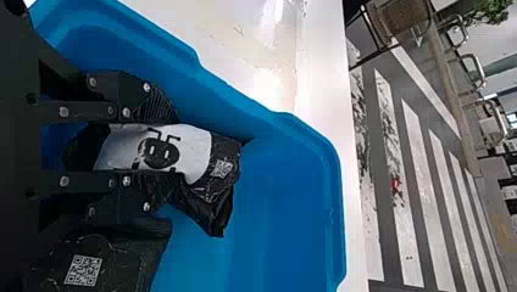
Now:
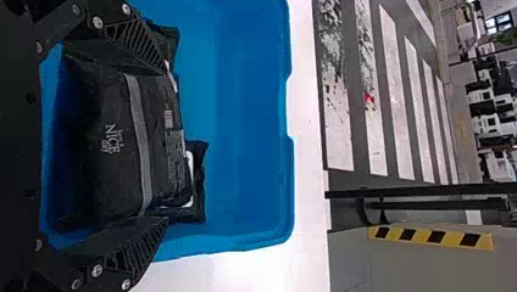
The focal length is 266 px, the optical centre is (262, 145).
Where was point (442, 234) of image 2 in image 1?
out of view
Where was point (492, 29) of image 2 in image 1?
[514, 124]
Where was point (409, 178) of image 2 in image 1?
[449, 290]
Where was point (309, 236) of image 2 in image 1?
out of view
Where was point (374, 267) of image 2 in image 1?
out of view
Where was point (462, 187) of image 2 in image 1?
out of view
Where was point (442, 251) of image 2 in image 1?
out of view
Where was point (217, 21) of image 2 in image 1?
[241, 181]
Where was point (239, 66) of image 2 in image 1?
[267, 248]
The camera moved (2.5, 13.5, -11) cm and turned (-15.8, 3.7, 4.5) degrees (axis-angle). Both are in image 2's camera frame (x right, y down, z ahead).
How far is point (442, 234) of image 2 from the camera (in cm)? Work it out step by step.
Match in image 1: out of view, so can't triangulate
Depth ~ 184.7 cm
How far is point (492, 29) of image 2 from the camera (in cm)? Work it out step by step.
Match in image 1: (514, 124)
Lens distortion: small
With the camera's turn undone = (514, 124) rotated by (15.8, -3.7, -4.5) degrees = (494, 30)
Parallax in x = 494 - 492 = 2 px, too small to triangulate
Depth ~ 573.5 cm
